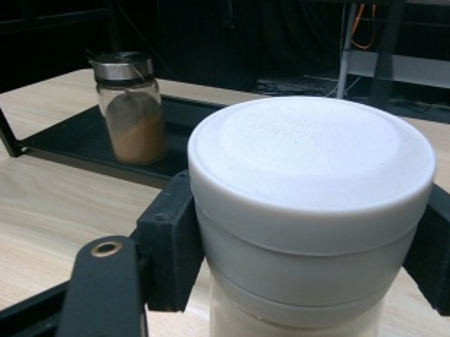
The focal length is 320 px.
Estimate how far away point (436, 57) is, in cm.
169.2
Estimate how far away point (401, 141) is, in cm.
7.4
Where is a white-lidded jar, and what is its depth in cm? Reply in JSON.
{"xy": [313, 167], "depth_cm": 6.5}
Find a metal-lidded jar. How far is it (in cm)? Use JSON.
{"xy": [128, 86], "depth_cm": 29.6}
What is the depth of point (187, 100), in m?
0.494
